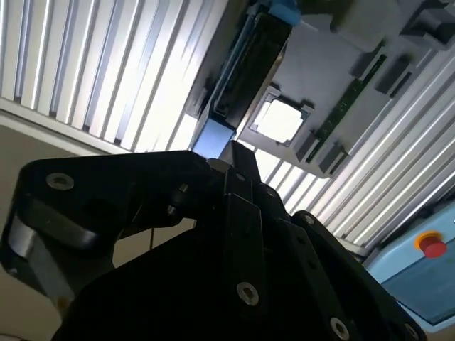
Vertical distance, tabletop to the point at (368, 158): 0.0 centimetres
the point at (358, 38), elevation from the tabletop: 14.0 centimetres
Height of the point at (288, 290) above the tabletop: 27.2 centimetres
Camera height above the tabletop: 32.3 centimetres
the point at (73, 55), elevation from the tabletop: 0.0 centimetres
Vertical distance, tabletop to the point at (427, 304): 3.2 centimetres
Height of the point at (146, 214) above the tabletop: 24.6 centimetres
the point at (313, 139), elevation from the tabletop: 2.7 centimetres
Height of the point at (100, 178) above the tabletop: 25.4 centimetres
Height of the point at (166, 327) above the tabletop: 29.0 centimetres
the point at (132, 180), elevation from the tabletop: 25.0 centimetres
